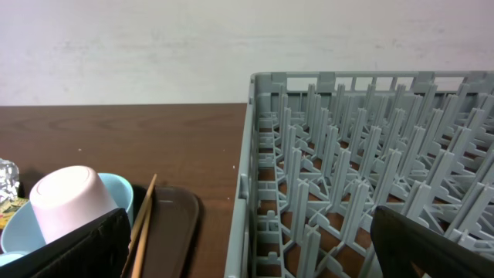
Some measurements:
1. Looking at the gripper, is the pale round cup at x=71, y=199 off to its left or its right?
[1] left
[2] right
[1]
2. vertical gripper-frame offset to the small light-blue bowl at x=23, y=239?
[1] up by 12.9cm
[2] down by 12.9cm
[2]
3. To center the gripper on the small light-blue bowl at x=23, y=239, go left or right?
[1] right
[2] left
[2]
4. Compared with the jaws, is the tray at x=175, y=204 on the left or the right?
[1] left
[2] right
[1]
